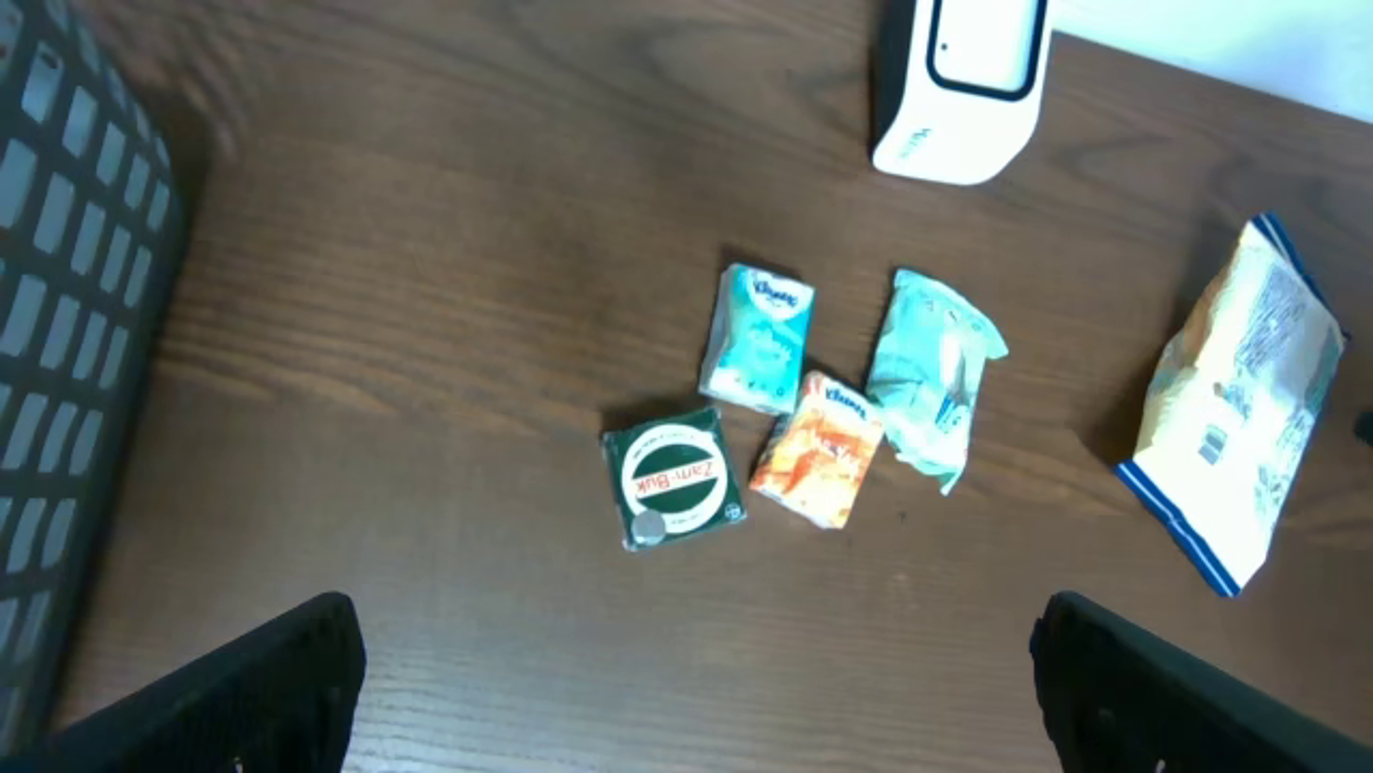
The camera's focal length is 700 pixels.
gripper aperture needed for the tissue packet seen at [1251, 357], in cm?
11.3
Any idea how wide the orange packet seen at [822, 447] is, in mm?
55
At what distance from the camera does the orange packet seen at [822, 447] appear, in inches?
14.8
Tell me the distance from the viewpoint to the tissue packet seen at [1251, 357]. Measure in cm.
43.7
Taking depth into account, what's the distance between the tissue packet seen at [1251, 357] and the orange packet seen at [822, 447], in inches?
11.7
